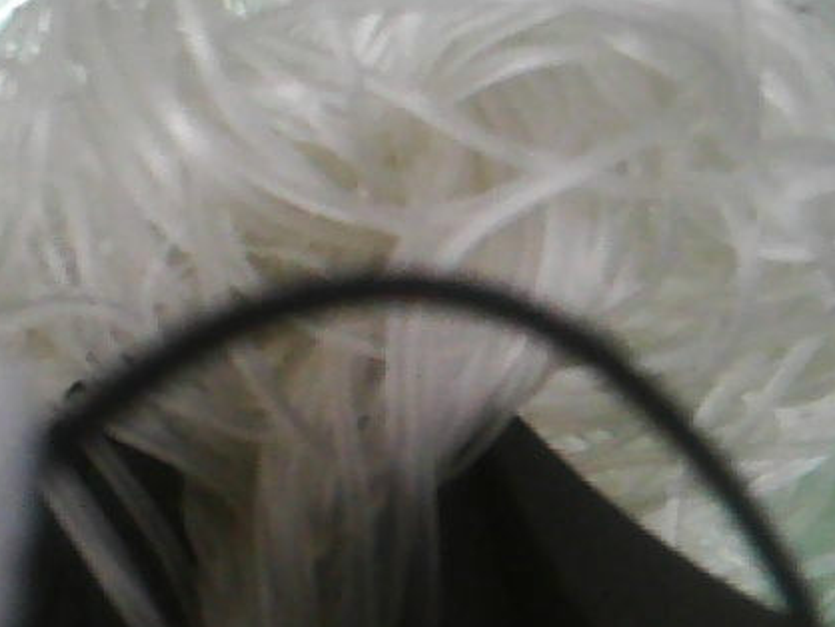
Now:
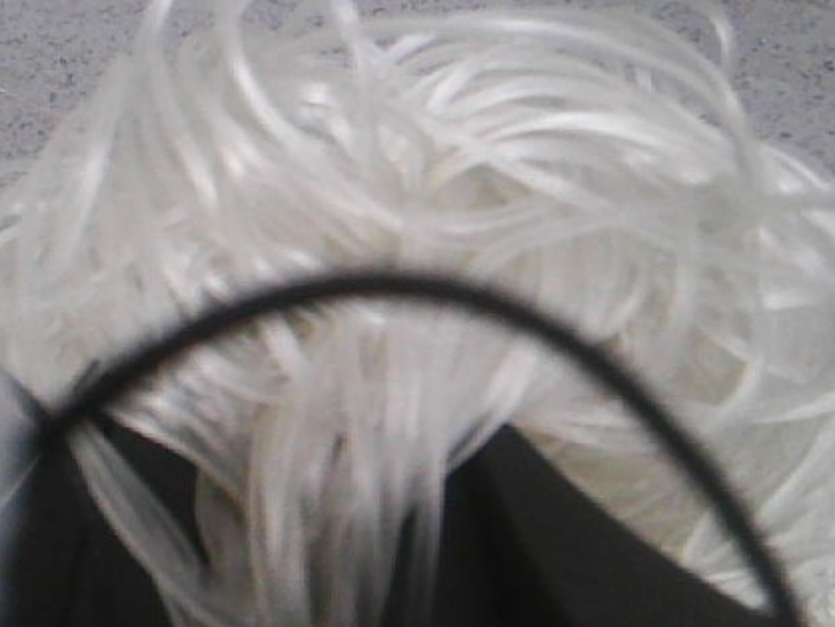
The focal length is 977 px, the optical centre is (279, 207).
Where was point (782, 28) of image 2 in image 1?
out of view
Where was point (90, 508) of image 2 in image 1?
on the gripper
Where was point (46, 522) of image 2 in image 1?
on the gripper
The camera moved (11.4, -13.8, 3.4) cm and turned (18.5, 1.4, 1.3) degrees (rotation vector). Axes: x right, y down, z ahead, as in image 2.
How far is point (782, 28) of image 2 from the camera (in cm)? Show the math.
Match in image 1: out of view, so can't triangulate
Depth: about 29.6 cm
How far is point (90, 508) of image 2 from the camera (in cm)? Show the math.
Match in image 1: it moves with the camera, so can't triangulate
Depth: about 9.2 cm
